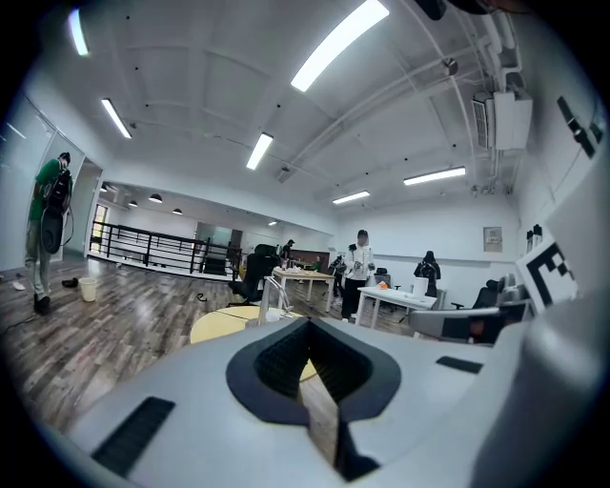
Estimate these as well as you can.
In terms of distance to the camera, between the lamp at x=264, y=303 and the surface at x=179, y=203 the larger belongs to the surface at x=179, y=203.
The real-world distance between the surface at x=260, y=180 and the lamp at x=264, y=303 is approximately 4.48 m.
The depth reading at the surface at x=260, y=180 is 4.20 m.
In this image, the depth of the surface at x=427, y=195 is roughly 3.22 m.
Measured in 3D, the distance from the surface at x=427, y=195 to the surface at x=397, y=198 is 0.89 m.
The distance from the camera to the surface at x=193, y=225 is 4.85 m.
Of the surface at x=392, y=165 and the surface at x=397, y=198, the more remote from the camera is the surface at x=397, y=198.
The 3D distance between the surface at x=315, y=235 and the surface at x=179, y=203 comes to 6.11 m.
